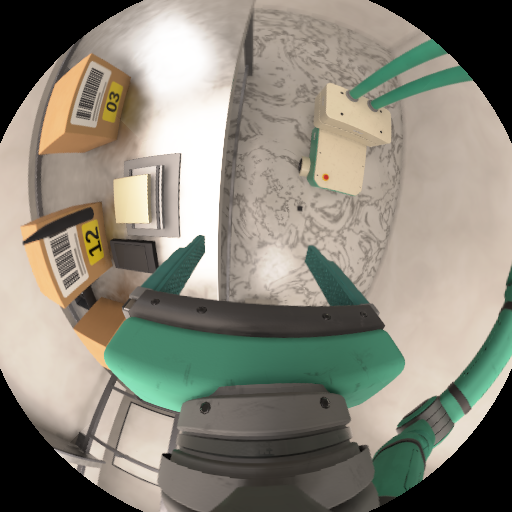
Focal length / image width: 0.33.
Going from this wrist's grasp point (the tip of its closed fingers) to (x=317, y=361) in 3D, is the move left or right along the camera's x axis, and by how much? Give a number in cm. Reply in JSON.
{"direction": "right", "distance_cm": 2.1}

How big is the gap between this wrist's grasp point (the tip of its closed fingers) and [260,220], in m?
1.025

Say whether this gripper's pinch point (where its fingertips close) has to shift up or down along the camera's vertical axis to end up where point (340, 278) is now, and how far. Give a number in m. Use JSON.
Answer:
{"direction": "down", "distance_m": 0.028}

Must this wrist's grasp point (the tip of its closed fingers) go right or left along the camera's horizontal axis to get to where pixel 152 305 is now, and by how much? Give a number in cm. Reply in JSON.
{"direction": "left", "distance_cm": 4.9}

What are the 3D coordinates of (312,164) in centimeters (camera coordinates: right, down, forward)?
(34.7, -56.2, 89.0)

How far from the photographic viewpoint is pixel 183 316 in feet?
0.210

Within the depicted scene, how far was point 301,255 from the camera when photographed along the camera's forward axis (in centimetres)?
132.2

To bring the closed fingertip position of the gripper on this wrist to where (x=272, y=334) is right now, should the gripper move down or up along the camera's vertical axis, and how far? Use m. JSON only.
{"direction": "down", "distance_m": 0.040}

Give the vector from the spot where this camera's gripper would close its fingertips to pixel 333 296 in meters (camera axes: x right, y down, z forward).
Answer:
(0.065, 0.044, -0.078)

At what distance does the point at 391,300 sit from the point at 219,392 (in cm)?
169.5

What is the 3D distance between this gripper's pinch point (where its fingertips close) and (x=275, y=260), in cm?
113.9

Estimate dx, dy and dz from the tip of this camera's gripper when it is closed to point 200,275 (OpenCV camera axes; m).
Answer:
(-0.139, 0.058, 0.196)

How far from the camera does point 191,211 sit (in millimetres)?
338

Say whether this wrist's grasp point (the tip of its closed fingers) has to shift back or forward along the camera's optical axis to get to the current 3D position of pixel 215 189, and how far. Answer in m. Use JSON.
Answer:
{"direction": "forward", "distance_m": 0.113}

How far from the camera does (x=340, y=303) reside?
0.118m

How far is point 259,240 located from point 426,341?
1543mm

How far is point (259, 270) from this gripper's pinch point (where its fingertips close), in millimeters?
1170

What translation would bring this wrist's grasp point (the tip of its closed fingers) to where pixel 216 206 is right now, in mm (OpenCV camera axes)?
(-83, -95, 128)

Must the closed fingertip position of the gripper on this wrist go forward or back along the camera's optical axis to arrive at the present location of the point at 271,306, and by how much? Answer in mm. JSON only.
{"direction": "back", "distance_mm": 130}

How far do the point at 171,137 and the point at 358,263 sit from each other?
5.291 feet
